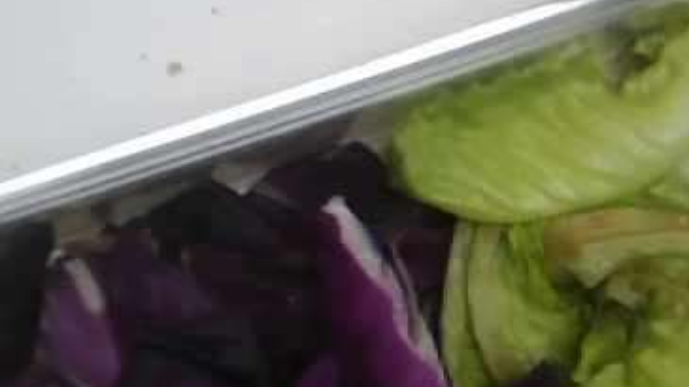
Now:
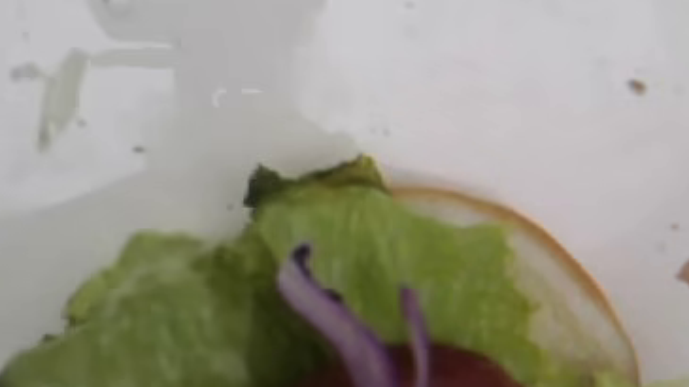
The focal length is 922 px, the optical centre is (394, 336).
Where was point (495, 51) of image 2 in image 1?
out of view
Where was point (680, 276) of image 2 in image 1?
out of view
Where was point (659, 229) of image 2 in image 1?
out of view
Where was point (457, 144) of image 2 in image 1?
out of view
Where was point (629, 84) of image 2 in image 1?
out of view
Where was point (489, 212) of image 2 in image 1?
out of view
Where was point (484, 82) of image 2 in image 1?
out of view
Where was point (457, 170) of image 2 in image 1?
out of view
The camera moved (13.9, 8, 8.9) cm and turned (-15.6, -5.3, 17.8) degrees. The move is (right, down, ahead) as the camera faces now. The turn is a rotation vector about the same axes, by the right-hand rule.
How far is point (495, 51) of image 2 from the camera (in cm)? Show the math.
Same point in image 1: out of view, so can't triangulate
Estimated depth ≈ 16.6 cm
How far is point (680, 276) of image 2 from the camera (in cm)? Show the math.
Same point in image 1: out of view, so can't triangulate
Estimated depth ≈ 18.5 cm
